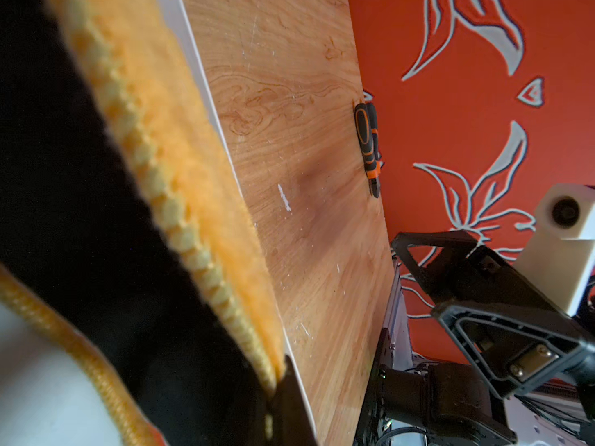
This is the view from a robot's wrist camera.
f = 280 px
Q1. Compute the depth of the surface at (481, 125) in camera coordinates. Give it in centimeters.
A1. From the lens, the surface at (481, 125) is about 54.8 cm away.

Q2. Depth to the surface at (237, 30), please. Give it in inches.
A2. The surface at (237, 30) appears at a camera distance of 7.8 in.

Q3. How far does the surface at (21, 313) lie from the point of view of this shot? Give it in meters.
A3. The camera is separated from the surface at (21, 313) by 0.079 m.

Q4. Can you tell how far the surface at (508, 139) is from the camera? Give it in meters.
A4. Relative to the camera, the surface at (508, 139) sits at a depth of 0.540 m.

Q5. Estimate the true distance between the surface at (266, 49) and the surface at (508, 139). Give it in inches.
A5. The 3D distance between the surface at (266, 49) and the surface at (508, 139) comes to 19.9 in.

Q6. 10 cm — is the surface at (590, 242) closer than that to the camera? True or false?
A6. false

